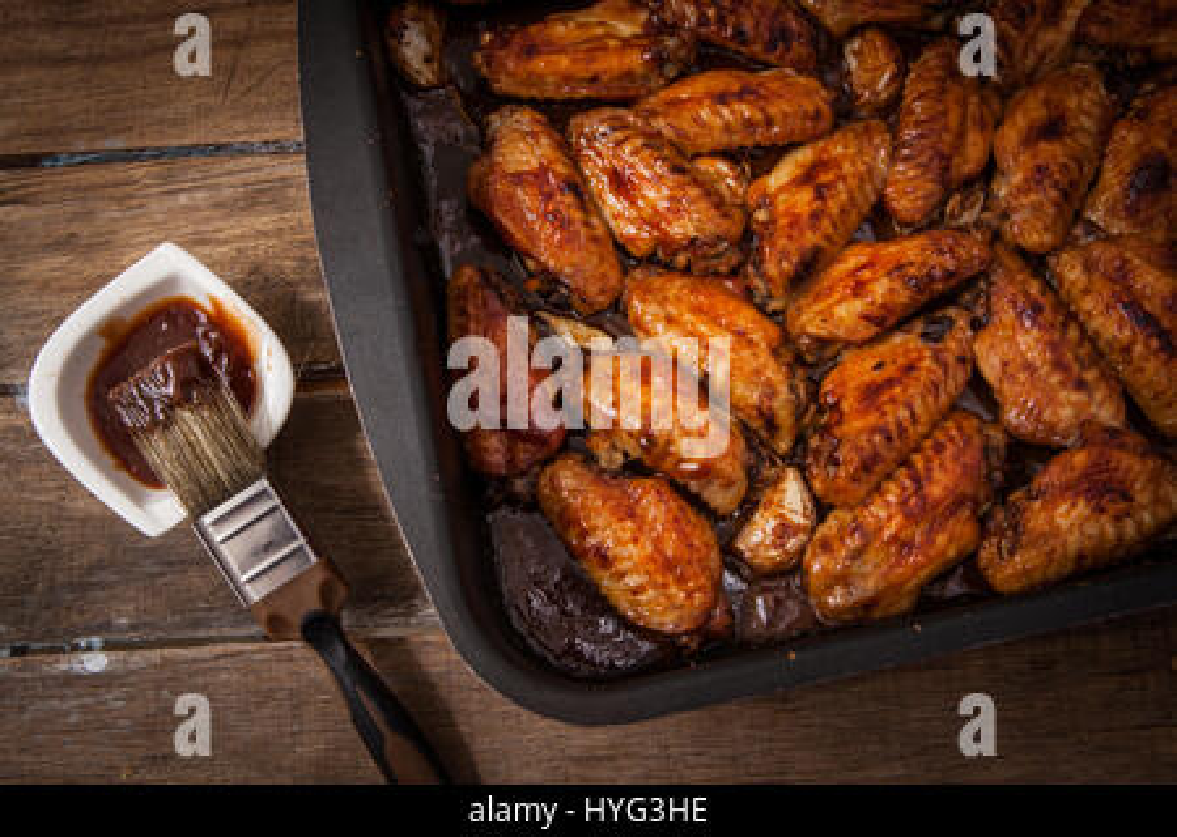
Distance of the basting brush from the lens in cm? 37.6 centimetres
I want to know how far the white ceramic dish at [87, 351] is from the chicken wing at [906, 527]. Answer in cm. 28.5 centimetres
Is the chicken wing at [906, 527] out past 70 centimetres from the camera? nope
The white ceramic dish: more than 70 centimetres from the lens or not? nope
Work out how far the glazed chicken wing at [545, 207] is from the camera's viewpoint. Answer in cm. 39.4 centimetres
Estimate the distance from the camera to the brush handle. Answer in cm. 37.8 centimetres
